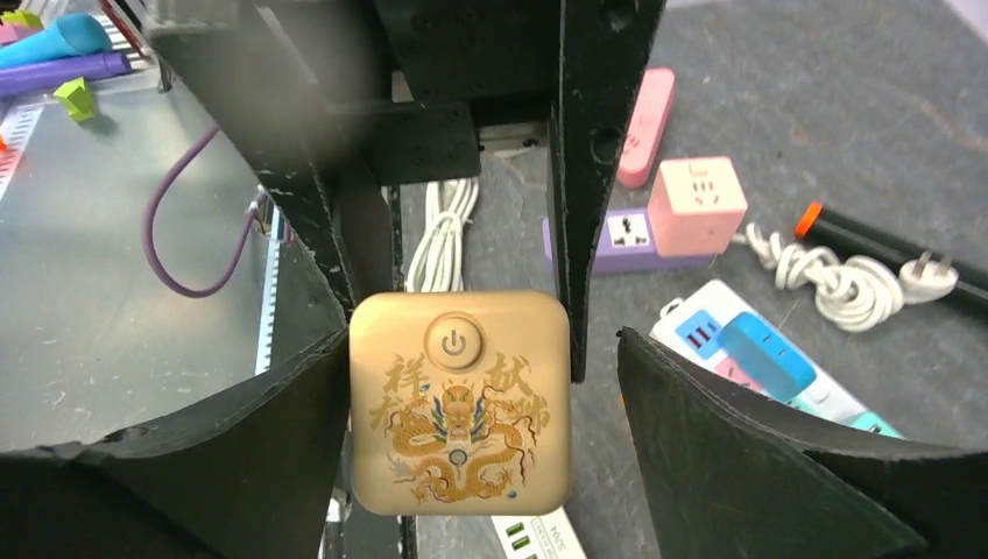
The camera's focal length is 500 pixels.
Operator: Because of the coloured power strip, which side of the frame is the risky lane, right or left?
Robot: right
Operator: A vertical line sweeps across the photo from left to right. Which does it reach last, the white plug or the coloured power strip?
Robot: the white plug
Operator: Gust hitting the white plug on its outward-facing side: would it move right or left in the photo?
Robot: left
